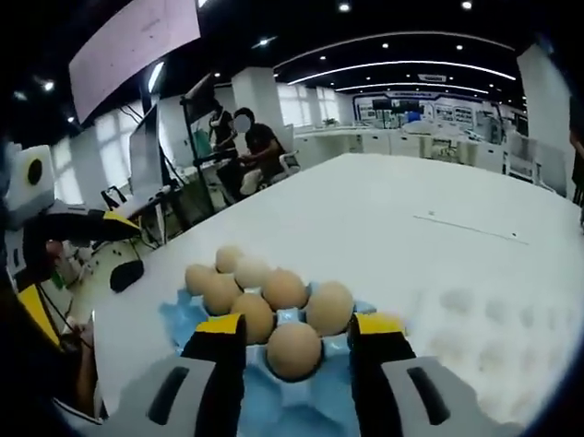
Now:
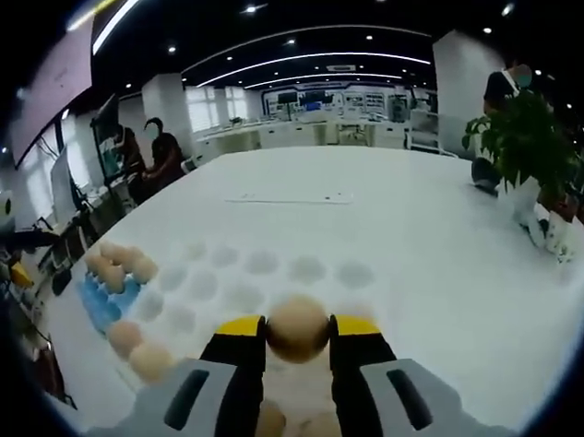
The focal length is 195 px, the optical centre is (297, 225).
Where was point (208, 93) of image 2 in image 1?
[299, 92]
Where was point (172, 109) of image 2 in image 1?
[264, 101]
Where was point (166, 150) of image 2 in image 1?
[265, 141]
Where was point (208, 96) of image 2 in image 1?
[300, 94]
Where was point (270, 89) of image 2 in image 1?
[361, 94]
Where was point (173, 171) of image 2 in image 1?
[271, 163]
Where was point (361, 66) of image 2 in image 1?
[450, 78]
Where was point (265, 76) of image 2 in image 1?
[357, 80]
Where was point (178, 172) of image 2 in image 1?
[277, 166]
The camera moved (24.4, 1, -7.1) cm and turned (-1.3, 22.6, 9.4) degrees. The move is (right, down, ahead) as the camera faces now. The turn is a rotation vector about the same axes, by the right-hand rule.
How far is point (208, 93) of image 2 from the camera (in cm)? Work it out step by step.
Same point in image 1: (299, 92)
Lens distortion: too large to triangulate
Estimated depth ≈ 470.8 cm
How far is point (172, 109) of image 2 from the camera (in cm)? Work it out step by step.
Same point in image 1: (264, 101)
Lens distortion: too large to triangulate
Estimated depth ≈ 298.9 cm
